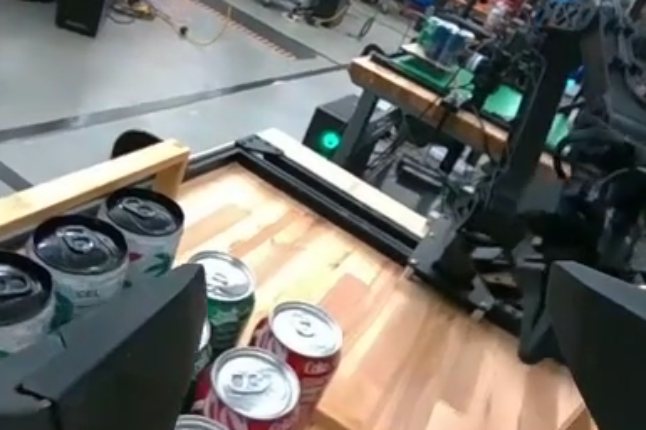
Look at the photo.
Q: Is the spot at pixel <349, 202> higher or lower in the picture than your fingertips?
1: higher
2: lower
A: 1
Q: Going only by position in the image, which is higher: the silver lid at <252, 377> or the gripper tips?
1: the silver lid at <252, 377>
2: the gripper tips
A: 2
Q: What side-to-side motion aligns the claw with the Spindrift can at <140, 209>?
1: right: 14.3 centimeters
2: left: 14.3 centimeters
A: 2
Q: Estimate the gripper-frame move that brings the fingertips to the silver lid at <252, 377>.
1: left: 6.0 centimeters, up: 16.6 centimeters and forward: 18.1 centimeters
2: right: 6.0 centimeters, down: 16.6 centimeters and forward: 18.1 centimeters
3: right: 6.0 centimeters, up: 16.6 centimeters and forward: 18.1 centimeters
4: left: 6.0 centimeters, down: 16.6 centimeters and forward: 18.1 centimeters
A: 4
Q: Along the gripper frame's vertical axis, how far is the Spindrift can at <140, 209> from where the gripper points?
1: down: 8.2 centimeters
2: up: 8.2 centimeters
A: 1
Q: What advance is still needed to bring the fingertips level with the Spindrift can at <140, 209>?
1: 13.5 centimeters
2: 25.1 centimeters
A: 2
